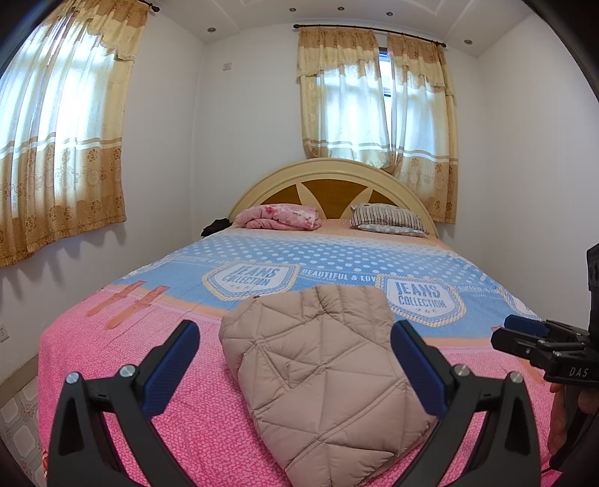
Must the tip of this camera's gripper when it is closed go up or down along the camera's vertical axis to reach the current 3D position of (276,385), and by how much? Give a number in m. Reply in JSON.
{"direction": "down", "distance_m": 0.122}

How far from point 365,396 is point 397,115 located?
2.095m

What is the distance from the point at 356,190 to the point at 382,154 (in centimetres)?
40.4

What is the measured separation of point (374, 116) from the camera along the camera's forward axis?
161.9 centimetres

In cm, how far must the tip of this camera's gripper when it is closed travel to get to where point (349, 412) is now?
14.6

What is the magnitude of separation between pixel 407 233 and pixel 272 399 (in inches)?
61.83

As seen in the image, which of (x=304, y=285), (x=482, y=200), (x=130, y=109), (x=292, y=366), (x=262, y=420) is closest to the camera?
(x=262, y=420)

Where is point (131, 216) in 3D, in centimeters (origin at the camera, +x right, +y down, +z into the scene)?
(-121.1, -29.4, 140.0)

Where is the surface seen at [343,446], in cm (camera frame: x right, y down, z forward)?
(4.8, 18.4, 16.1)

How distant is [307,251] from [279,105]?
1535mm

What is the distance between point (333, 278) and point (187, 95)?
224.9cm

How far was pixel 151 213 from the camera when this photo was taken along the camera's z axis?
1.627 metres

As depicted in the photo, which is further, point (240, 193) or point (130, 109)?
point (240, 193)

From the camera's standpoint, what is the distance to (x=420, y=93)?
4.762ft

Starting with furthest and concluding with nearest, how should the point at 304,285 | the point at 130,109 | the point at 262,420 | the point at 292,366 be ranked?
the point at 130,109 > the point at 304,285 > the point at 292,366 > the point at 262,420

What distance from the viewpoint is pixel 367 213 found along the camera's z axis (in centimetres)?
162.0

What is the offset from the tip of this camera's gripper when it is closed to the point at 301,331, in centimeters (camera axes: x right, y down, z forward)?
(1.2, 7.0, 17.5)

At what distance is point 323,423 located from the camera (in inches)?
7.22

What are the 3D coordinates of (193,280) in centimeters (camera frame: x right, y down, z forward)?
(-32.8, 8.2, 71.0)

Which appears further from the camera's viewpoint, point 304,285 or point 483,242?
point 483,242

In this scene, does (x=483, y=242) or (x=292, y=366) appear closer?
(x=292, y=366)

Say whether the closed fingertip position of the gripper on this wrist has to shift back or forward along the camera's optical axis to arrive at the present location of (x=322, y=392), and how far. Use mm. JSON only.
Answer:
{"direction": "forward", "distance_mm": 90}

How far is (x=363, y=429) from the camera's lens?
0.169 metres

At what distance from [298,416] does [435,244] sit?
4.902 feet

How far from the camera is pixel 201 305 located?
0.567m

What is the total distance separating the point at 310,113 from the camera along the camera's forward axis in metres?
1.727

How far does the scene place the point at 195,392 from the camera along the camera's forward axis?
299 mm
